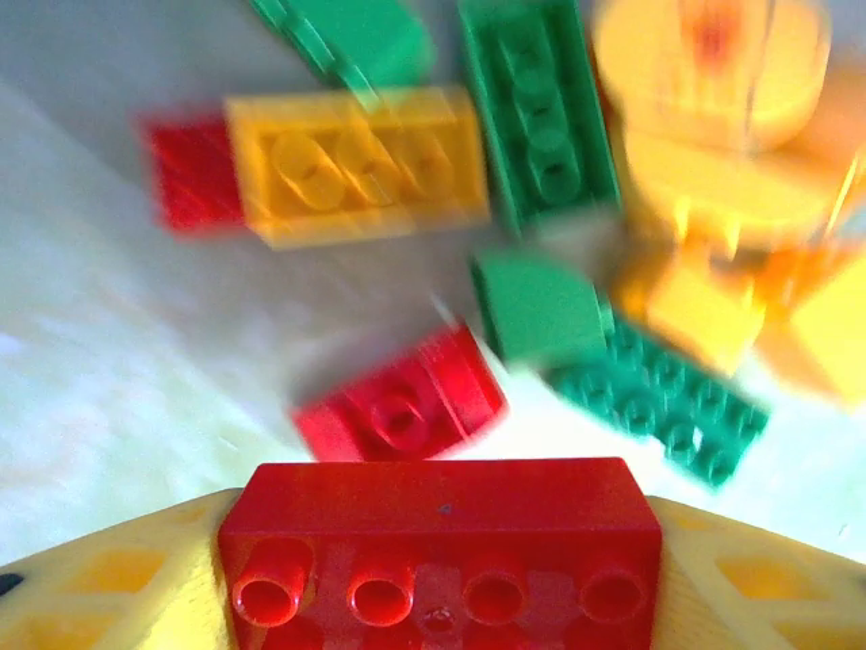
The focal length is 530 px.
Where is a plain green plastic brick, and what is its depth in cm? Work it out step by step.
Position in the image: (528, 57)
Edges: (482, 120), (596, 94)
Size in pixels = sqrt((596 - 482)**2 + (120 - 94)**2) = 117 px
Real size ~ 3.2 cm
Depth = focal length * real size / size in pixels = 530 * 3.2 / 117 = 14.5 cm
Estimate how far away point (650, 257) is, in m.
0.157
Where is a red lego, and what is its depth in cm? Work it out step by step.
Position in the image: (440, 554)
Edges: (221, 554), (659, 554)
Size in pixels = 659 - 221 = 438 px
Real size ~ 6.1 cm
Depth = focal length * real size / size in pixels = 530 * 6.1 / 438 = 7.4 cm
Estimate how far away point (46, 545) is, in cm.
17.6
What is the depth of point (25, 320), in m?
0.165
